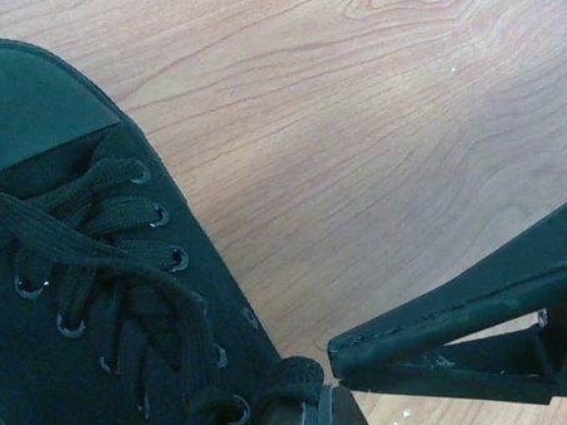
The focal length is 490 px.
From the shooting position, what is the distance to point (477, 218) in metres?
0.277

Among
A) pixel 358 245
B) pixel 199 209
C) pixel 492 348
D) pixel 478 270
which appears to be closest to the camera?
pixel 478 270

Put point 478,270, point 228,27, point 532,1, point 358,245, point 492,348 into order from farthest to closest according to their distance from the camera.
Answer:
point 532,1
point 228,27
point 358,245
point 492,348
point 478,270

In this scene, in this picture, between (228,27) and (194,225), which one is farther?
(228,27)

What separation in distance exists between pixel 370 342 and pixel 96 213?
8.8 cm

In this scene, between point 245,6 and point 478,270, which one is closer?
point 478,270

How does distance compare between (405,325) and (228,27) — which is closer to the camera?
(405,325)

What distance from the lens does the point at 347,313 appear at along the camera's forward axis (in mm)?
219

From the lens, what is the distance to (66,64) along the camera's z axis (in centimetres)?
17.6

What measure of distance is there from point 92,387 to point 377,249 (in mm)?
148

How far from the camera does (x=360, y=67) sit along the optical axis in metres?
0.293

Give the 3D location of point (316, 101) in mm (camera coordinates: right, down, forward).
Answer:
(18, -60, 268)

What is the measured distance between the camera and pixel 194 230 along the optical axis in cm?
16.4

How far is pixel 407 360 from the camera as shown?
0.118 meters

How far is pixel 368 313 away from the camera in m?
0.223

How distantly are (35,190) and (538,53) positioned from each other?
379mm

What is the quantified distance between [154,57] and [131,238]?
0.410 ft

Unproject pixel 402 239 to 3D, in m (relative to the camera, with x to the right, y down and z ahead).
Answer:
(0.061, 0.014, 0.249)

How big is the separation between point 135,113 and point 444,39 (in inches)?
8.83

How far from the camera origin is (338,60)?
0.288 meters

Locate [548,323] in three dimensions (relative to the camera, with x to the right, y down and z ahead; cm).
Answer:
(7.2, 3.0, 12.7)

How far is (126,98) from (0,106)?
0.072 metres

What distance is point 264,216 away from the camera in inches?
8.85
